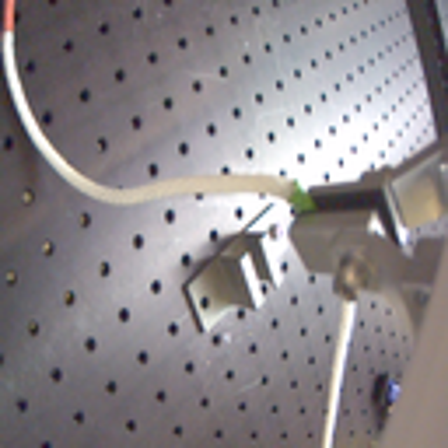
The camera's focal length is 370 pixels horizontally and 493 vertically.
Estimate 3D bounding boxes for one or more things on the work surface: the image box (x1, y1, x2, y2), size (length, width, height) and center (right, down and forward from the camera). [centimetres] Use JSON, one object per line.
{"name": "metal bracket", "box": [186, 203, 294, 332], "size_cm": [10.0, 4.5, 2.9], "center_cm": [2.5, 2.5, 25.5]}

